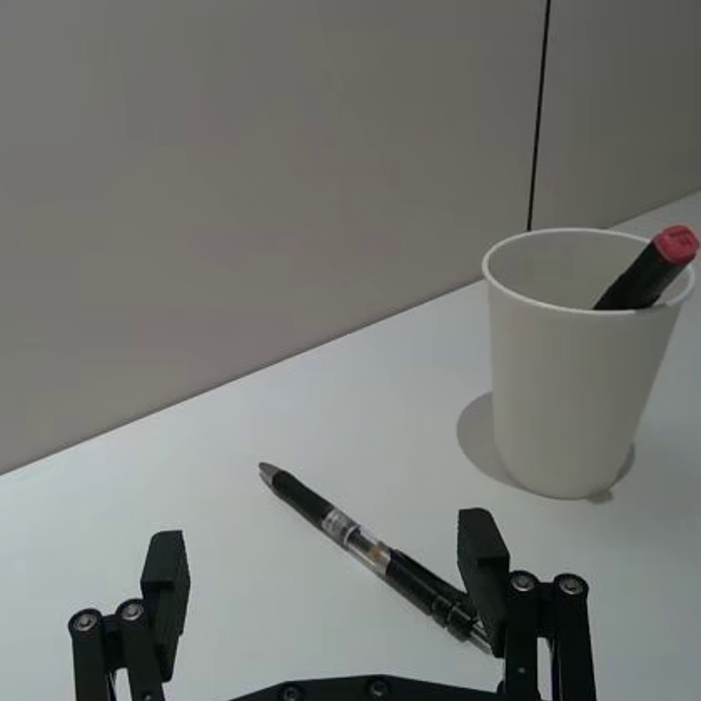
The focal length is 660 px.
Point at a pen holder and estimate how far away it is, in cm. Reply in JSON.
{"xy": [573, 368], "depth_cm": 27.1}
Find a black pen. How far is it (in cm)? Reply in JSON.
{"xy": [439, 600], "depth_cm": 26.1}
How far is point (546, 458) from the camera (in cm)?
30.6
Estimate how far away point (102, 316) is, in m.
0.361
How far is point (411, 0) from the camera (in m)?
0.390
